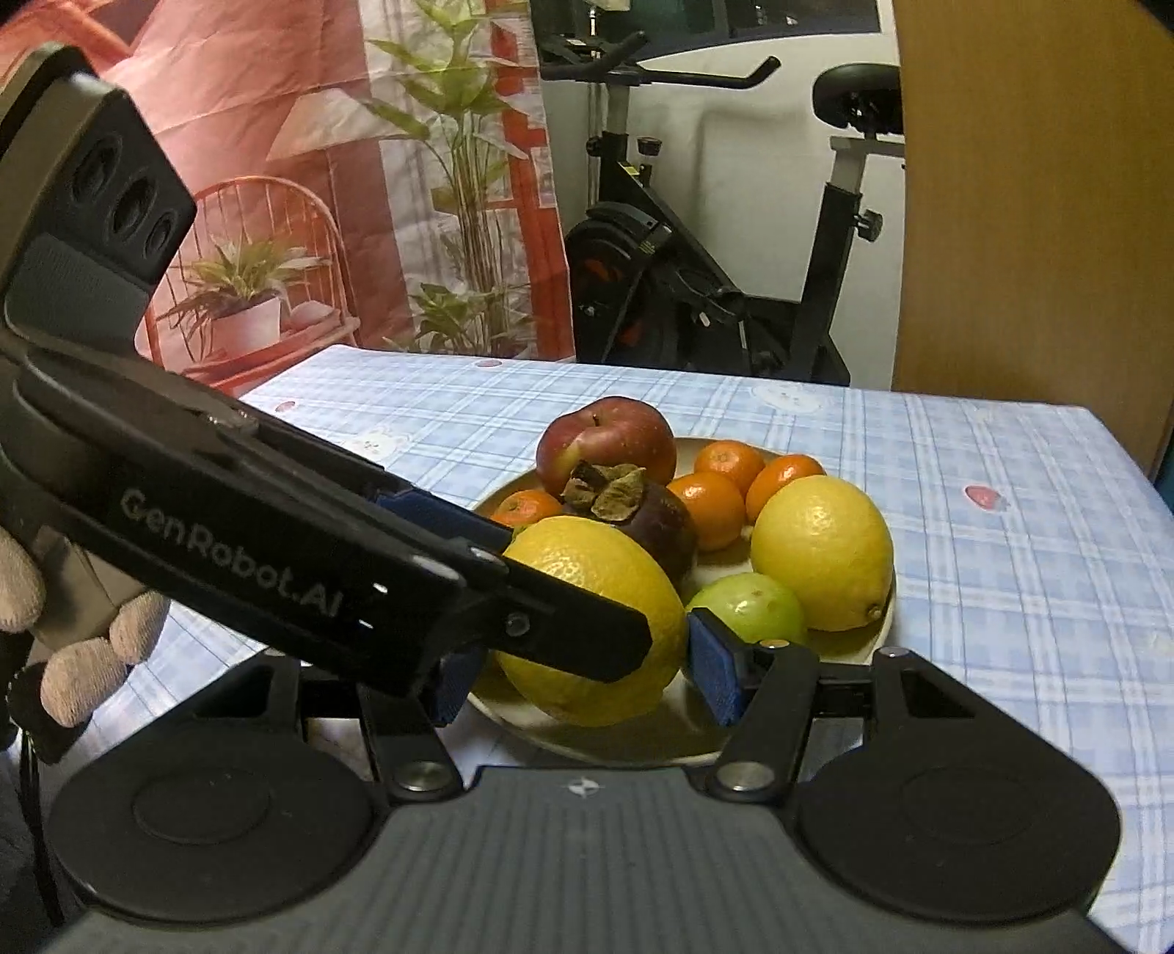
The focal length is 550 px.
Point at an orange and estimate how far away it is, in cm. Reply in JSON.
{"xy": [711, 498], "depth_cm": 23.1}
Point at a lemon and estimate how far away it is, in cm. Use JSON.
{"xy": [821, 538], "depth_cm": 17.2}
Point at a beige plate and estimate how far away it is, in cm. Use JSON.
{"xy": [679, 733], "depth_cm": 15.0}
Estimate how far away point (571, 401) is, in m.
0.416
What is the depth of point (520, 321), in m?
1.174
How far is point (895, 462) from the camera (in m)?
0.295
